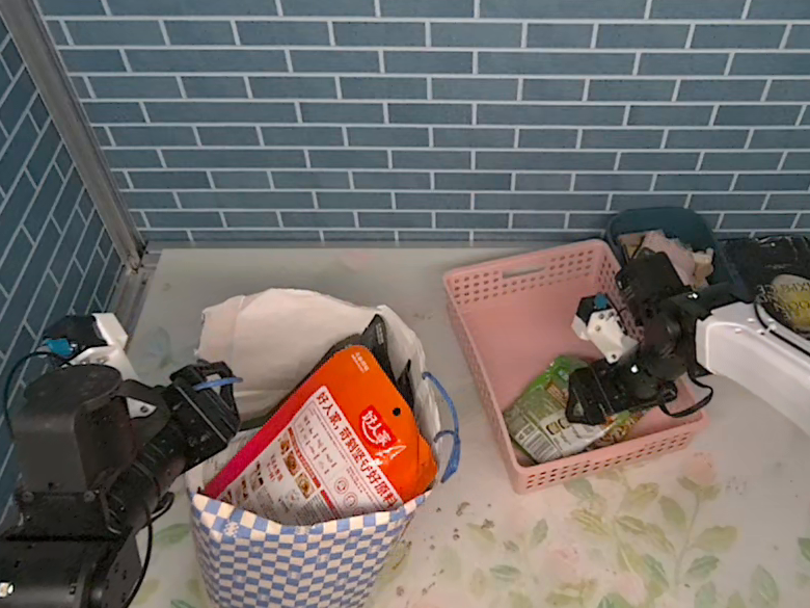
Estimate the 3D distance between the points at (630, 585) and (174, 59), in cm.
88.3
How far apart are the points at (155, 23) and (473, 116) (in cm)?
43.3
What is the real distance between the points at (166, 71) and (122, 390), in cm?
68.9
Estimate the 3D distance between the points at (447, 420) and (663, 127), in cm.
59.9
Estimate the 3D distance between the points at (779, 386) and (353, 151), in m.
0.728
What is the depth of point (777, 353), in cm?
63.3
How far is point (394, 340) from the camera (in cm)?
83.4
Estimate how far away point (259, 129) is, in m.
1.106
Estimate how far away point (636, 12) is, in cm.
97.2
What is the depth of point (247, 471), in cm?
81.6
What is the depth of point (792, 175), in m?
1.173
